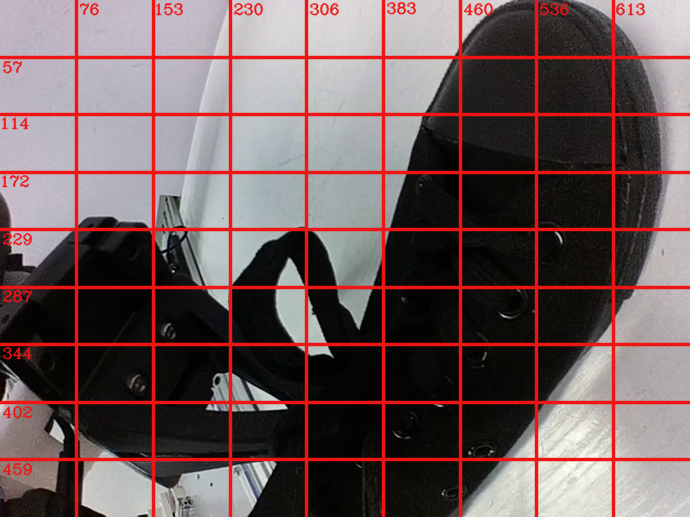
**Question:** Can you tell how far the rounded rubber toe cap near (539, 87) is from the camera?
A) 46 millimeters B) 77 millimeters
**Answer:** B

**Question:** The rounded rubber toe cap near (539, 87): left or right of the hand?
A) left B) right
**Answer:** B

